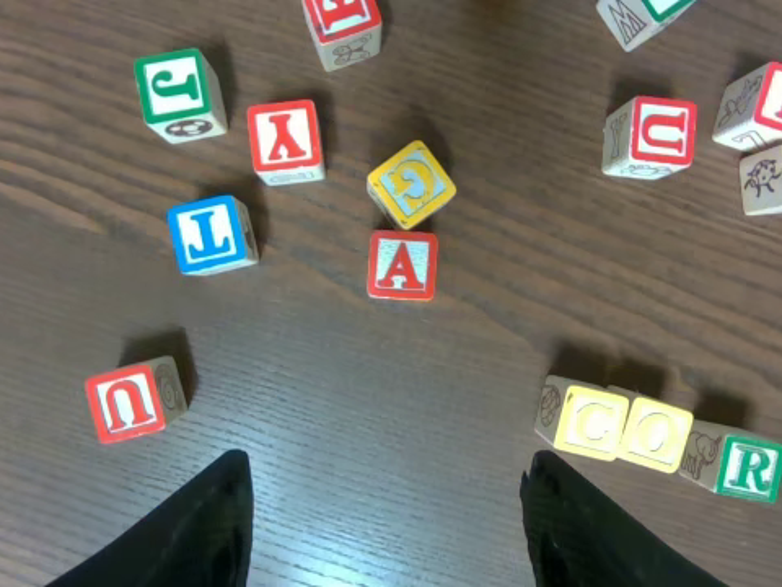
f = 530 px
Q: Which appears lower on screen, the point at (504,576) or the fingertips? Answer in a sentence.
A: The point at (504,576) is lower in the picture.
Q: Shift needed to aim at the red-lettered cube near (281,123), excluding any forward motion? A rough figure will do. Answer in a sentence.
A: 5 cm left and 4 cm up should do it.
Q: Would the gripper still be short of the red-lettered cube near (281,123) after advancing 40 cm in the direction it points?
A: no
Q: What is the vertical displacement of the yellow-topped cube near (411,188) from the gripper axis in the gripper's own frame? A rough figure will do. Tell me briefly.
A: A correction of 1 cm up.
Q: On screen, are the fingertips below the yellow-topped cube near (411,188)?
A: Yes.
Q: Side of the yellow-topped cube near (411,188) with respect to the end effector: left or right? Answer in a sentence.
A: That's right.
